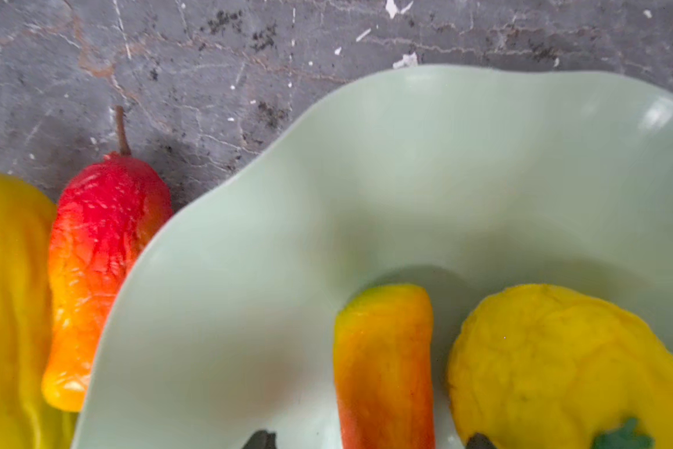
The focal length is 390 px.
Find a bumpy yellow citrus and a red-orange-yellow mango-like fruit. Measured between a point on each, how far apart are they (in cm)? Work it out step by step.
Bumpy yellow citrus: at (594, 412), depth ≈ 9.4 cm
Red-orange-yellow mango-like fruit: at (385, 325), depth ≈ 12.4 cm
Difference in the image plane ≈ 5.1 cm
Depth difference = 12.4 - 9.4 = 3.0 cm
Straight-line distance = √(difference in the image plane² + depth difference²) = √(5.1² + 3.0²) = 5.9 cm
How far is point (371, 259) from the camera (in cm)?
14.2
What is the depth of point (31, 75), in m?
0.17
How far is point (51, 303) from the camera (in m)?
0.13
